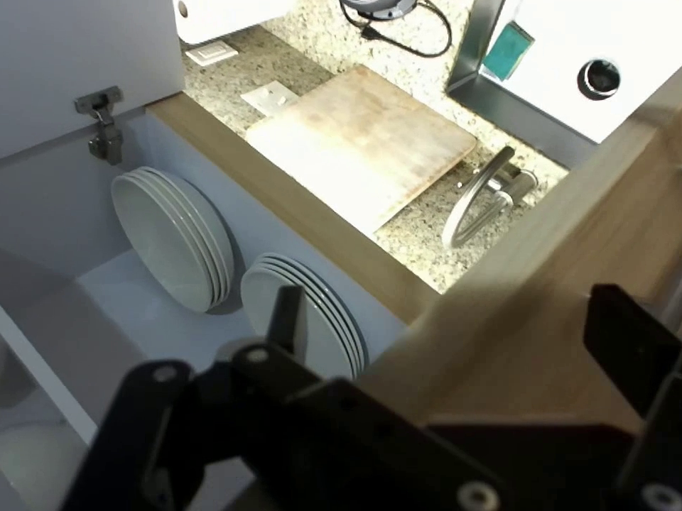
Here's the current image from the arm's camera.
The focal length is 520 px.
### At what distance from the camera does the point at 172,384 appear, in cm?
about 10.4 centimeters

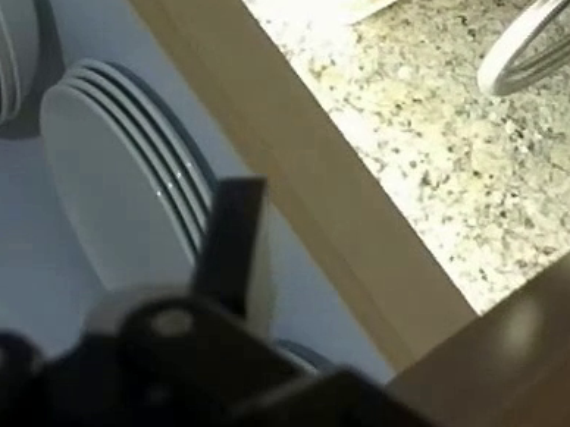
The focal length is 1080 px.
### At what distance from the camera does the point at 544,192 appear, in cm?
about 100.9 centimeters

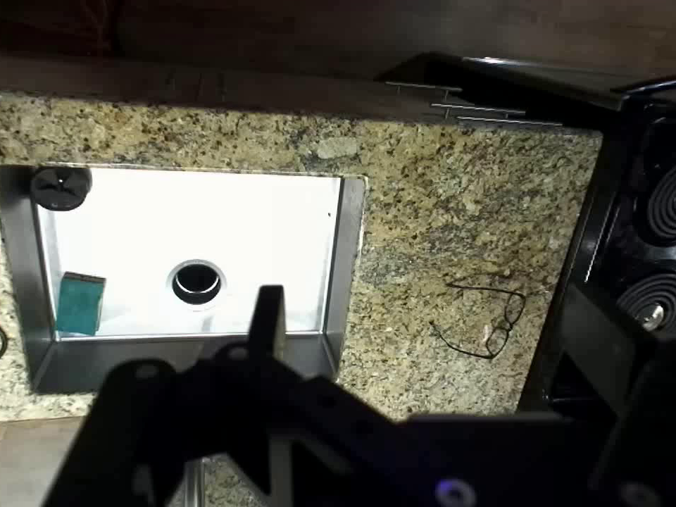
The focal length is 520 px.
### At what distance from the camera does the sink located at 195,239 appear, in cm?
about 94.5 centimeters

